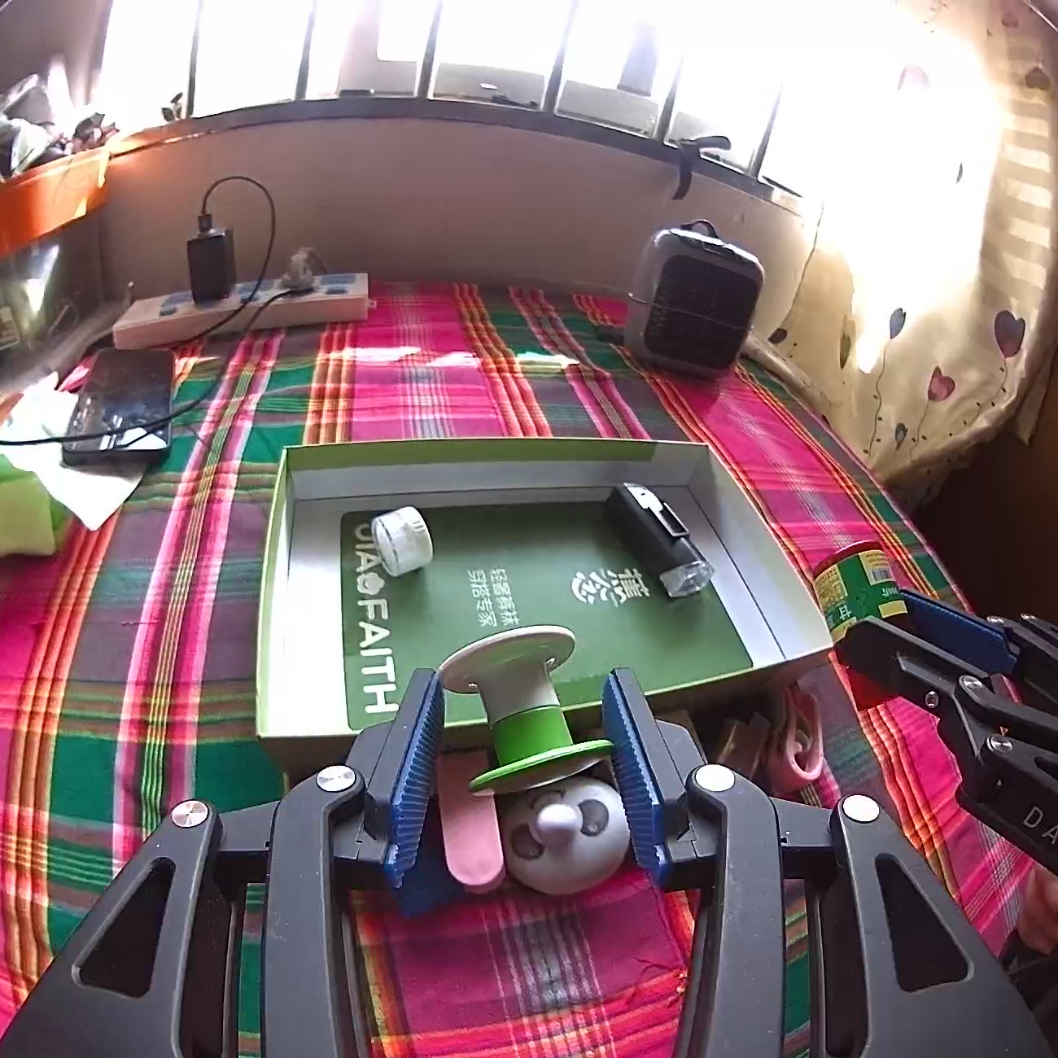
1. ok so the phone and the small white jar, which one is further away from the camera in this shot
The phone.
2. I'd like to know the width of the small white jar. Answer in cm.
~2.4 cm.
3. Which is closer to where the photo was taken from, the black flashlight or the small heater?
The black flashlight.
4. Find which of the white-and-green spool and the pink clip lies farther from the camera.
The pink clip.
5. Based on this photo, what's the distance between the small heater seen at column 692, row 302 and the pink case seen at column 470, row 831, in cm?
~42.2 cm.
6. What depth does the camera see the power strip at, in cm?
~35.0 cm.
